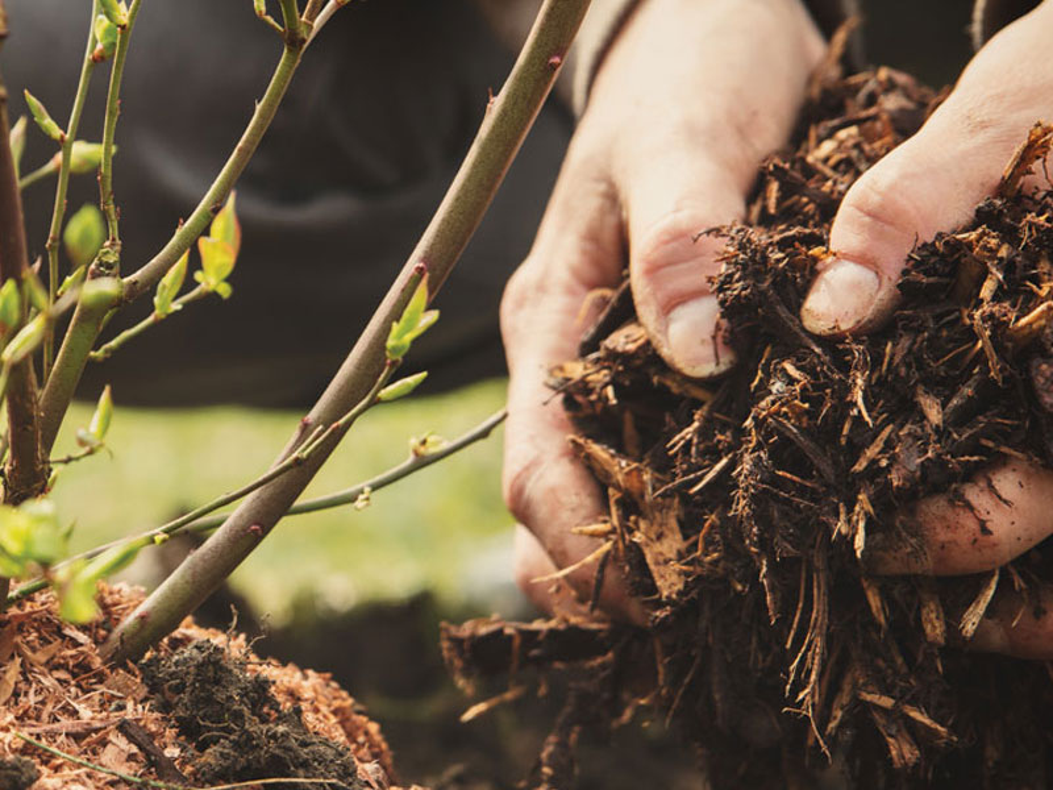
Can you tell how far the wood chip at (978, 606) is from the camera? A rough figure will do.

33 centimeters

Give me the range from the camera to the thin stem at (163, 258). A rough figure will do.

29 centimeters

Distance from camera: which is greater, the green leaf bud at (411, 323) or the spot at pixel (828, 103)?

The spot at pixel (828, 103)

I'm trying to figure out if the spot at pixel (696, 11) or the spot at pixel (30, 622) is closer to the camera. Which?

The spot at pixel (30, 622)

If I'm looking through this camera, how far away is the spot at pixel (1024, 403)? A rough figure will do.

32 centimeters

